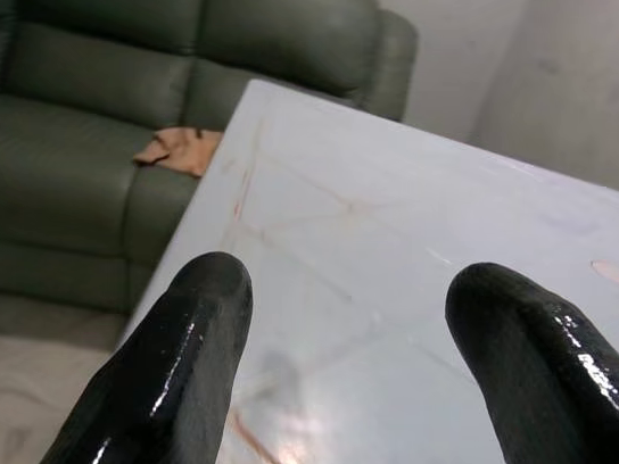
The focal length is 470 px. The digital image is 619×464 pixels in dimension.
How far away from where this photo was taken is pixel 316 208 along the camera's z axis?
15.00 inches

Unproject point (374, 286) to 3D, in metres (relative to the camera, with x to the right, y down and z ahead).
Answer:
(0.043, 0.035, 0.300)

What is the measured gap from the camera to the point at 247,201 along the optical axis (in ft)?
1.168

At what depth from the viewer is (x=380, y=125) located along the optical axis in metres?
0.707

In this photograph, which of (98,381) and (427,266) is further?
(427,266)

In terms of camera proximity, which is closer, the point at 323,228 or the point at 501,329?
the point at 501,329

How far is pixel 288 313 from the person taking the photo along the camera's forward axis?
0.825ft

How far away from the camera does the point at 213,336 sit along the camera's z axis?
0.073 meters

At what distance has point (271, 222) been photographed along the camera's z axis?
0.338 meters

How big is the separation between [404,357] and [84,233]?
85.1 centimetres

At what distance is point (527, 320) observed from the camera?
7.4cm

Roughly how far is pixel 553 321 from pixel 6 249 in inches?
44.25

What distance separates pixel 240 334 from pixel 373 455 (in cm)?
12.2

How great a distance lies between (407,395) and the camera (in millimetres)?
221

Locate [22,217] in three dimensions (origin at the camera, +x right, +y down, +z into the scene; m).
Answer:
(-0.561, -0.027, 0.908)

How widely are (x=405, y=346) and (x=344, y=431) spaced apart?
7.5cm

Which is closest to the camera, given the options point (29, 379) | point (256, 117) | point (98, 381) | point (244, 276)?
point (98, 381)

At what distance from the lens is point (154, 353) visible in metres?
0.065

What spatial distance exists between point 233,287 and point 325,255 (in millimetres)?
231

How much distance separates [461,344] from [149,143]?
42.36 inches

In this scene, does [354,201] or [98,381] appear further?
[354,201]

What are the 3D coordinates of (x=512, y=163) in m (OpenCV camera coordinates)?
(0.330, -0.112, 0.744)

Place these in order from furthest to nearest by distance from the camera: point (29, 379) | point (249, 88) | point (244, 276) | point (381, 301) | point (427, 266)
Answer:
point (29, 379) > point (249, 88) > point (427, 266) > point (381, 301) > point (244, 276)
